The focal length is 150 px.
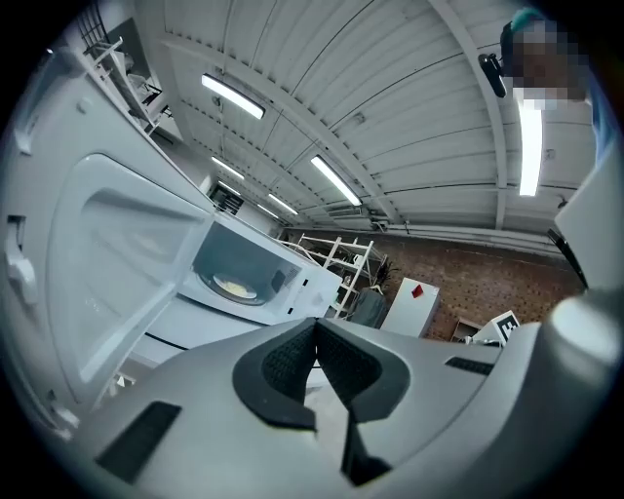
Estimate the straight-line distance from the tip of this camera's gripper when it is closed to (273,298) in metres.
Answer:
0.434

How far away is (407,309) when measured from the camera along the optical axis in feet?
5.476

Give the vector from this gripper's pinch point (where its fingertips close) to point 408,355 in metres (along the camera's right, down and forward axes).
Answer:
(0.033, -0.007, -0.061)

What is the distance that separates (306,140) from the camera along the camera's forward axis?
2.201 meters

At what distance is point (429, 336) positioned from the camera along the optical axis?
166.1 centimetres

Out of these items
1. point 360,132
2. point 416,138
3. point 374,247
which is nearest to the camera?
point 416,138

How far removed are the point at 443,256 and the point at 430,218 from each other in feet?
2.613

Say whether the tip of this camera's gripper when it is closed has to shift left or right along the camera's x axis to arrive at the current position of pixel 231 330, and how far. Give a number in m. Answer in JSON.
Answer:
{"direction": "left", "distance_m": 0.210}

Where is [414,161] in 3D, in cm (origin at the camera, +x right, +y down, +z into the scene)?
(139.2, -118.3, 159.4)

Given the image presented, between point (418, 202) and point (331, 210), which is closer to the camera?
point (418, 202)

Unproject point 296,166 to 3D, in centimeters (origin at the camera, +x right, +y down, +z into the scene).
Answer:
(-35.3, -183.8, 304.1)

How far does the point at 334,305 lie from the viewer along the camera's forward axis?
258.4cm

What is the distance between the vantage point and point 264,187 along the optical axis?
4.260m

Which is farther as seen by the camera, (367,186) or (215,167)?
(215,167)

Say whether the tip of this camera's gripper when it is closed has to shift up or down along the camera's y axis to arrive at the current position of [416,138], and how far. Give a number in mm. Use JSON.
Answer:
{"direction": "up", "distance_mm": 1362}

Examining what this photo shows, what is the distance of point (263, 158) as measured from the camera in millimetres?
3103

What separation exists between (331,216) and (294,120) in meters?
2.482

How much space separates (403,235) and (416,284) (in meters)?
1.329

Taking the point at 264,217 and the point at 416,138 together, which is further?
the point at 264,217

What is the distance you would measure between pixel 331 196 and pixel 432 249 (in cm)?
256.3

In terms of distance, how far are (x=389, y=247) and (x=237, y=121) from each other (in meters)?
4.166

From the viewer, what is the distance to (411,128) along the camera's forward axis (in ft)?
3.975

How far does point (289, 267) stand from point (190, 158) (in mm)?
5188

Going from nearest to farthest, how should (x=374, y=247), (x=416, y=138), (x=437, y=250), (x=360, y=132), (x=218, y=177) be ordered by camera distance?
(x=416, y=138)
(x=360, y=132)
(x=437, y=250)
(x=374, y=247)
(x=218, y=177)

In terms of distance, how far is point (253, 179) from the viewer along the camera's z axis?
13.391 feet

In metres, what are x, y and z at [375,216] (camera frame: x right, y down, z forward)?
(1.407, -0.692, 3.086)

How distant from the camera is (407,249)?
2.649 meters
